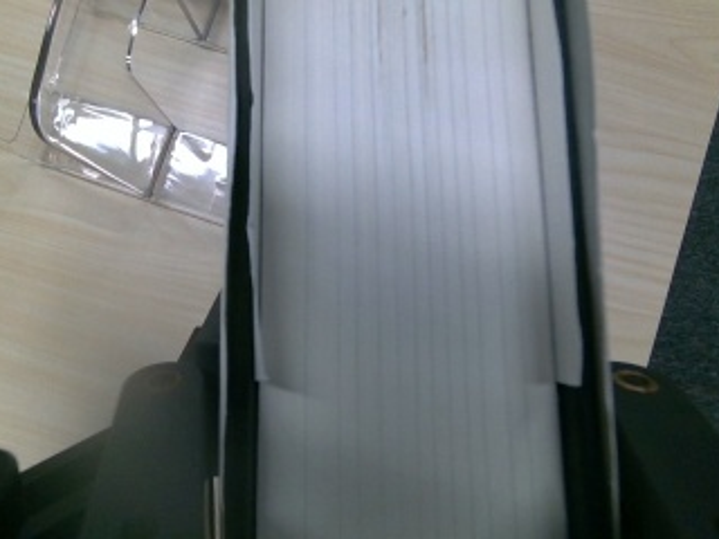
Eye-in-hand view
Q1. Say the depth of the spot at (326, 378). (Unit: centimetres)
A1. 6

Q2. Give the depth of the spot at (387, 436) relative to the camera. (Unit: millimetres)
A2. 61

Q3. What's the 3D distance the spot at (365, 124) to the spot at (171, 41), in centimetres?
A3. 28

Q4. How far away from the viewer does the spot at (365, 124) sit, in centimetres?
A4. 6

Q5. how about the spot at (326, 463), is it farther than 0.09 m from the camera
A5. no

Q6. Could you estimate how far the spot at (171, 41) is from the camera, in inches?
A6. 11

